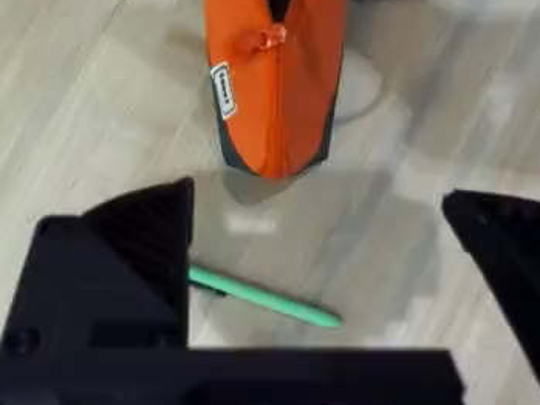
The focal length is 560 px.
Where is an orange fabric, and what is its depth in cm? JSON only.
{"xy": [282, 54], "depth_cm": 34.3}
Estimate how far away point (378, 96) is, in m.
0.43
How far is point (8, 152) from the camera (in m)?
0.45
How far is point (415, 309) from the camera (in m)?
0.40
